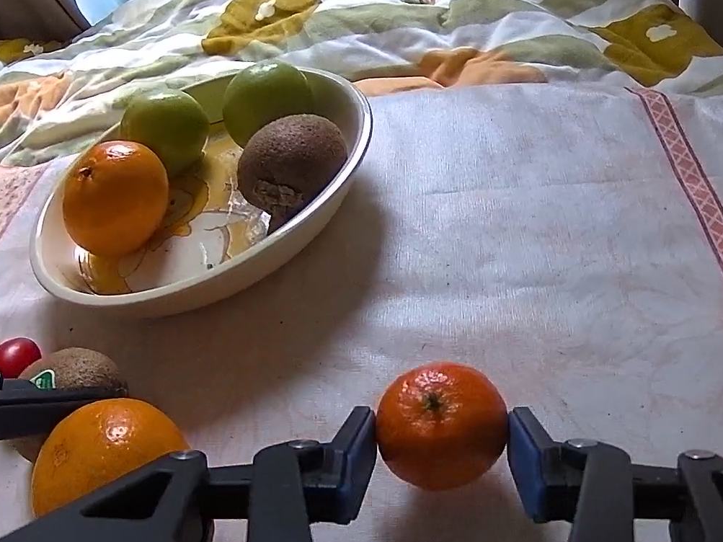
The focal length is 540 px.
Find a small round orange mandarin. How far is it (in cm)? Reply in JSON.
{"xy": [441, 424], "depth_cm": 12.6}
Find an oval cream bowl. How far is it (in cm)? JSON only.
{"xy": [315, 228], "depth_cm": 23.1}
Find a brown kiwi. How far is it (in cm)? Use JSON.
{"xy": [84, 370], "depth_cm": 16.8}
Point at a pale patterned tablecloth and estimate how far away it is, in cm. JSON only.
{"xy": [574, 254], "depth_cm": 23.3}
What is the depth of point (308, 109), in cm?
27.9
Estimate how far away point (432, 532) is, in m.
0.161
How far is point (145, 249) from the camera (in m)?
0.255
